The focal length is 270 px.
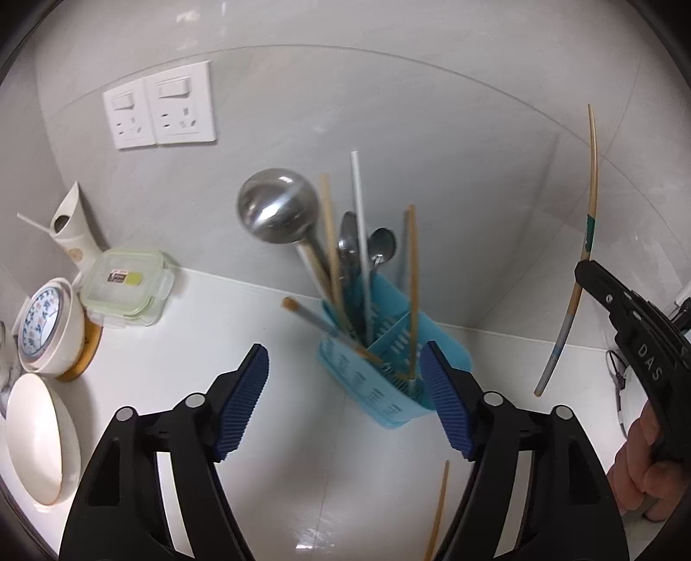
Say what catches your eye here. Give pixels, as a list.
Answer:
- utensil holder (388, 380)

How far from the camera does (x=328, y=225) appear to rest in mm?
208

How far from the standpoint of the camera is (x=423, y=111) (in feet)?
0.574

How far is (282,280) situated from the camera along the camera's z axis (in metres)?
0.388

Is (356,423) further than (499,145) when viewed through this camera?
Yes

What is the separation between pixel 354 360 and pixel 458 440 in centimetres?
18.1

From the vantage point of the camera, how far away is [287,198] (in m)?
0.186

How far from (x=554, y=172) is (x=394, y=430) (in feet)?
1.144

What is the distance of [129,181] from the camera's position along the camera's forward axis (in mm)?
266

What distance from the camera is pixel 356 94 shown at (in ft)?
0.570

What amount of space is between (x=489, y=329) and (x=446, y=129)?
342 mm

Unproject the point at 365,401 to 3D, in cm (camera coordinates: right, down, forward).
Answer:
(2.8, 14.1, 29.8)

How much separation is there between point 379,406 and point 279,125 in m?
0.309

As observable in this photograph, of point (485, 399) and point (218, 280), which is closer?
point (485, 399)

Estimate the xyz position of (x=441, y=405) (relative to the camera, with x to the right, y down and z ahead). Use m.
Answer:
(0.037, 0.045, 0.087)

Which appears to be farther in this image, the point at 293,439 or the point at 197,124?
the point at 293,439

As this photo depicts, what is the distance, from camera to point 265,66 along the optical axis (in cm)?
15.9

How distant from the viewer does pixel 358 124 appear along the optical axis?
19.4 cm
